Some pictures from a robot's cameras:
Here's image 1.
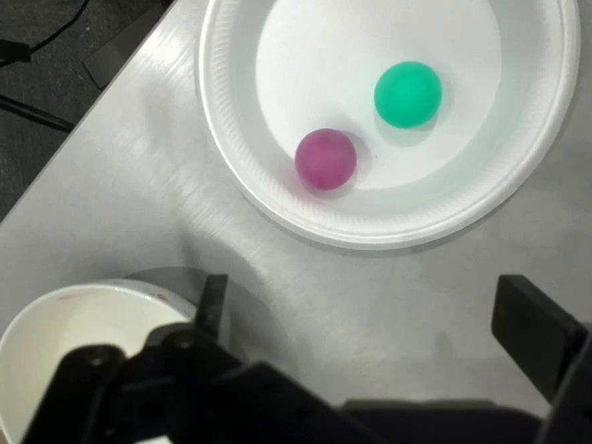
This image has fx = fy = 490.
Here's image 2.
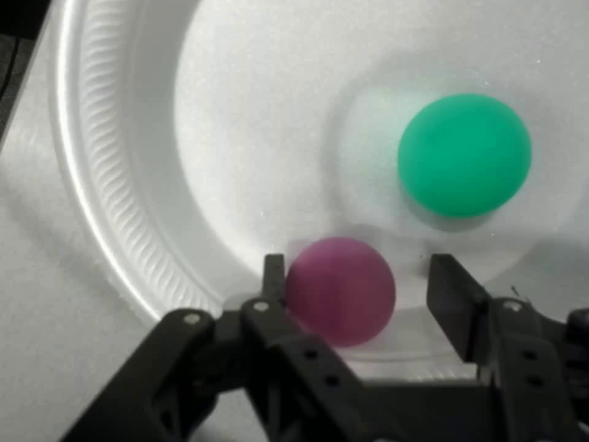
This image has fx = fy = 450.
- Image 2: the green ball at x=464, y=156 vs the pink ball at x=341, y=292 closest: the green ball
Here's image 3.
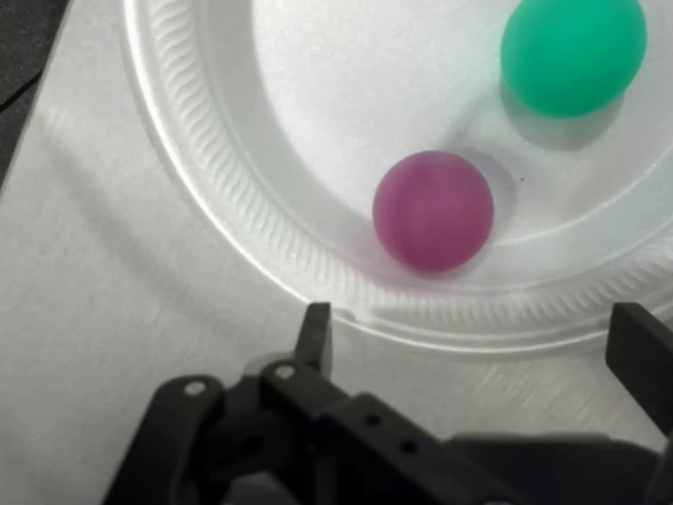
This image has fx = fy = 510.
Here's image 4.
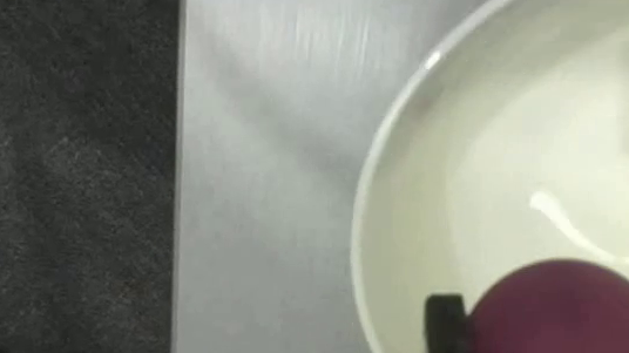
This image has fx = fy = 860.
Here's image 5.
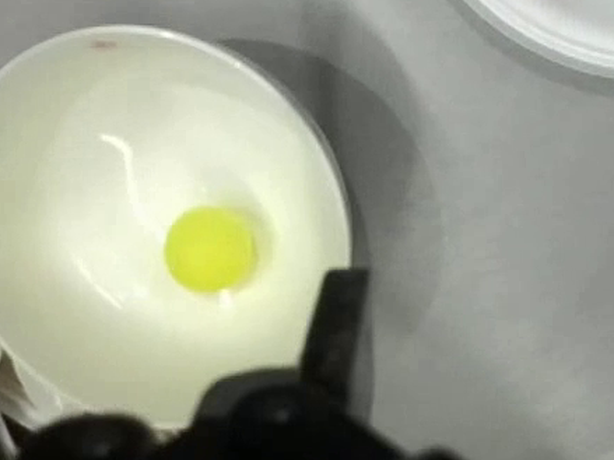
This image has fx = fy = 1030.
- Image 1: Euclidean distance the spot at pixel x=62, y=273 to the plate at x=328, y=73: 10.2 inches
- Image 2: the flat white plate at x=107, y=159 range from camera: 6.3 inches
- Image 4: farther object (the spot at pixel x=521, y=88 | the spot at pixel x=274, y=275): the spot at pixel x=274, y=275
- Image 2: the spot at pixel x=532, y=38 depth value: 6.1 inches
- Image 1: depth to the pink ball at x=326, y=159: 12.3 inches
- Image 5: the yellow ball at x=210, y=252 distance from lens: 18.7 inches
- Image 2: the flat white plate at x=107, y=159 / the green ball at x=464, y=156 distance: 4.8 inches
